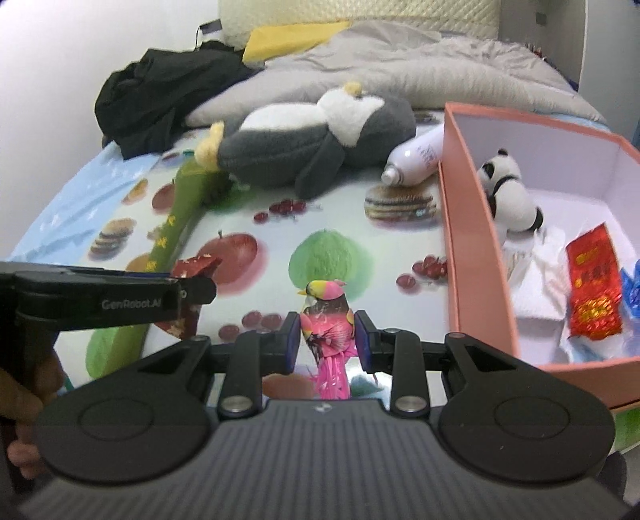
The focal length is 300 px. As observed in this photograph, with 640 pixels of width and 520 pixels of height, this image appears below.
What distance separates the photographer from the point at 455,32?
52.91 inches

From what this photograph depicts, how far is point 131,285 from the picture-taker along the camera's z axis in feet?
0.344

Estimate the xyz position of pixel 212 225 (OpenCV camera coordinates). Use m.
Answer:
(-0.156, -0.031, 0.392)

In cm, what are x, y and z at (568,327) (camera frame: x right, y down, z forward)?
(20.9, 6.9, 18.5)

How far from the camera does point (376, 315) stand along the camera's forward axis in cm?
26.3

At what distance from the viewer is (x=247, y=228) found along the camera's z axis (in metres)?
0.378

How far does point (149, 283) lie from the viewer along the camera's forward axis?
0.114m

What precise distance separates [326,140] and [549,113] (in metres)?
0.646

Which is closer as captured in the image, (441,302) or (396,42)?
(441,302)

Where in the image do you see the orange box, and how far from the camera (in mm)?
[469, 248], 203 mm

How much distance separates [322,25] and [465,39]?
2.861ft

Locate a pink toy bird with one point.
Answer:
[328, 332]

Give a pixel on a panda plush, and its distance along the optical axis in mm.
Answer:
[509,189], 293 mm

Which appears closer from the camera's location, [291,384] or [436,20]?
[291,384]

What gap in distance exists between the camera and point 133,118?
0.605 metres

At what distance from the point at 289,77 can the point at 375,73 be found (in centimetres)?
26.5

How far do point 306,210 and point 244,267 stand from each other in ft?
0.381

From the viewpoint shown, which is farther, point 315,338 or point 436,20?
point 436,20

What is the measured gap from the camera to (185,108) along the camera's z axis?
25.63 inches

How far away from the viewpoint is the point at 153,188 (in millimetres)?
497
